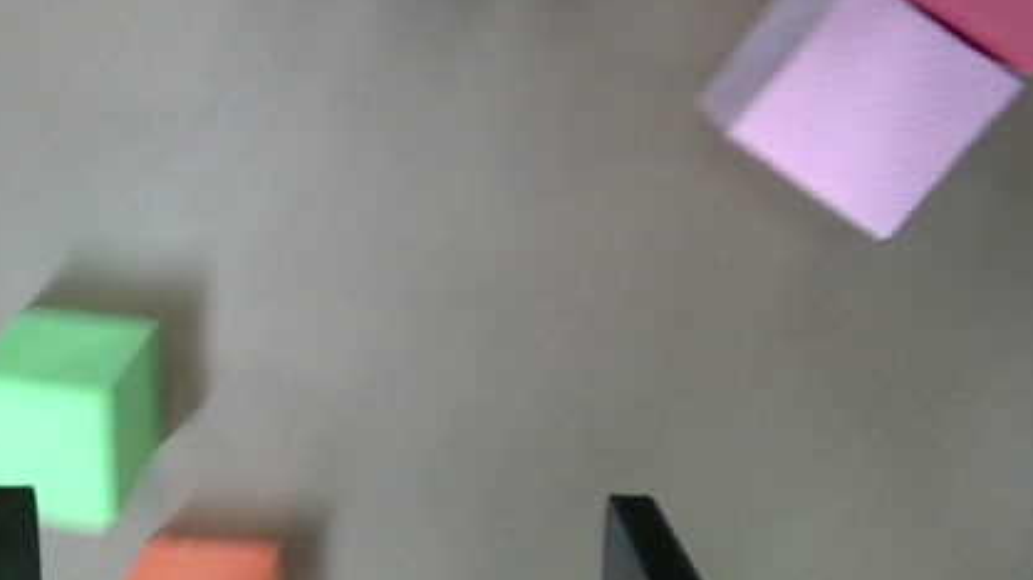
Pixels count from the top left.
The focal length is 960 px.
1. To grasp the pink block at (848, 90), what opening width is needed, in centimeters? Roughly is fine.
8 cm
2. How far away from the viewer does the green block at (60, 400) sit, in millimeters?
354 mm
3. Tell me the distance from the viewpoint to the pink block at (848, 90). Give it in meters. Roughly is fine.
0.29 m
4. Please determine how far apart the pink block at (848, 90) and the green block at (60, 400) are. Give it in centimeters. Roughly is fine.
29 cm
